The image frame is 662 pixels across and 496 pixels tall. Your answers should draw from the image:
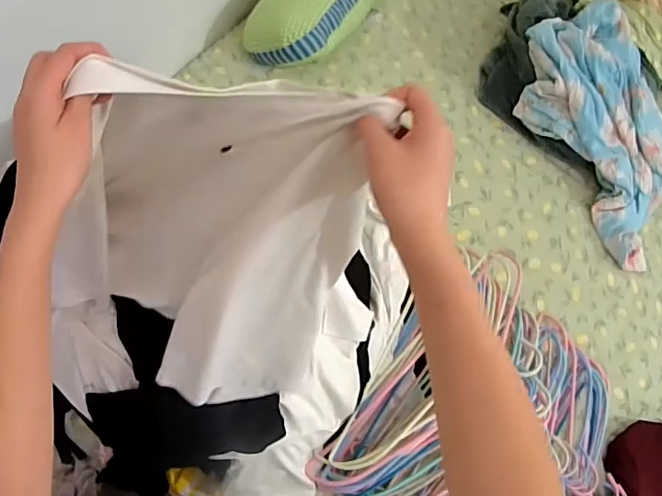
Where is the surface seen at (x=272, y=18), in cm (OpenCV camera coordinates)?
(-10.7, -46.6, 107.6)

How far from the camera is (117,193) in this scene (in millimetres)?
588

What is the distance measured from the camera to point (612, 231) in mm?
1071

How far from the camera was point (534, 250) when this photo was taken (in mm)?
1038

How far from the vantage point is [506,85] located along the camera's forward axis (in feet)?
3.826

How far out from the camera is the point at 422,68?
46.68 inches

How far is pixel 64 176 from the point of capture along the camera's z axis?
33.6cm

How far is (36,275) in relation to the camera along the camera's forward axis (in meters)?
0.324

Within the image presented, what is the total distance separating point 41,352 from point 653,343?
3.589ft

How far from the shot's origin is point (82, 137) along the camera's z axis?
344 mm

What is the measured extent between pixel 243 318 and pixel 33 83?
275 millimetres

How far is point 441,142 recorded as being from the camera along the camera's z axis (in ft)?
1.182

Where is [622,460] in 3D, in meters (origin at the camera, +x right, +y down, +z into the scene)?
(0.527, 0.355, 0.859)

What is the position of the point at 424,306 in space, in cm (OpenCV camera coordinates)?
(5.9, 3.6, 35.5)
